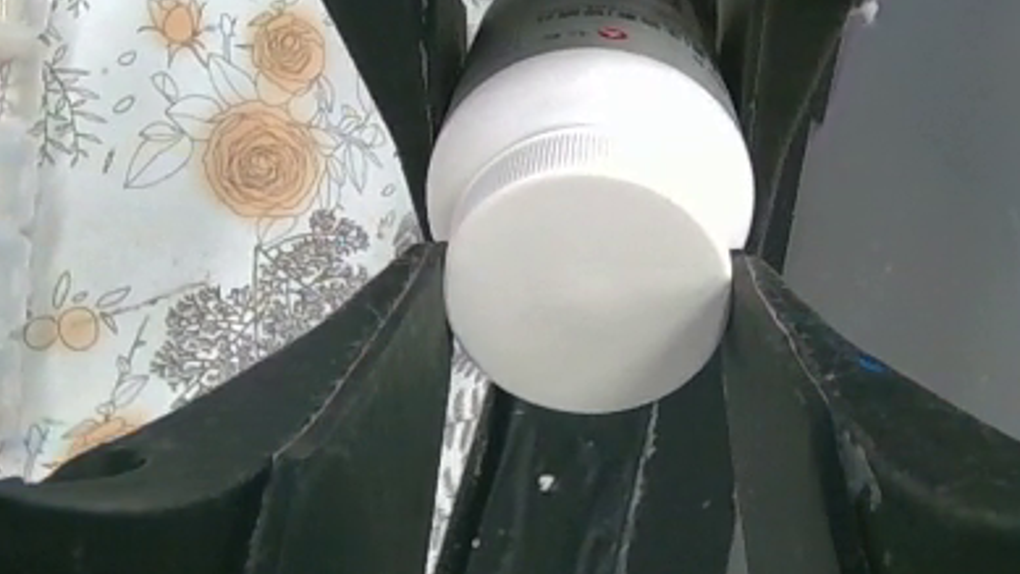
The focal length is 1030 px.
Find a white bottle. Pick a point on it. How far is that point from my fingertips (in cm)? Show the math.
Where the fingertips would meet: at (588, 275), depth ≈ 14.9 cm
White bottle: at (593, 169), depth ≈ 12.9 cm
Forward = object depth - fingertip depth = 12.9 - 14.9 = -2.0 cm
Right of the fingertips ≈ 0.1 cm
Down from the fingertips ≈ -1.6 cm
Straight-line distance = sqrt(forward^2 + right^2 + down^2) = sqrt((-2.0)^2 + 0.1^2 + (-1.6)^2) = 2.6 cm
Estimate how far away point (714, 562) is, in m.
0.43
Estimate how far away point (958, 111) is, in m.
0.59
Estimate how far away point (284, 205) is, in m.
0.35
